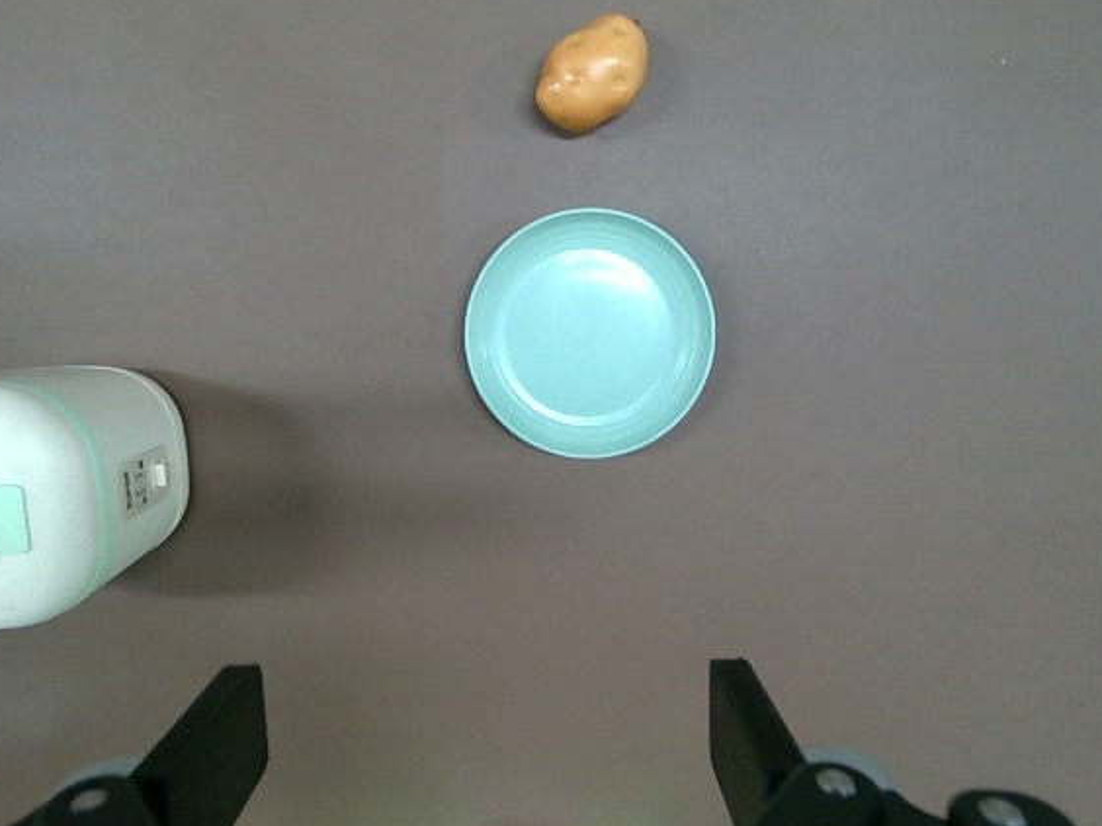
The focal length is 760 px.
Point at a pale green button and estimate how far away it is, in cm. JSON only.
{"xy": [6, 512], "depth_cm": 45.9}
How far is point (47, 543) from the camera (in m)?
0.467
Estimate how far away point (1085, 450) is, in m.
0.624
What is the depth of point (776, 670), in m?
0.656
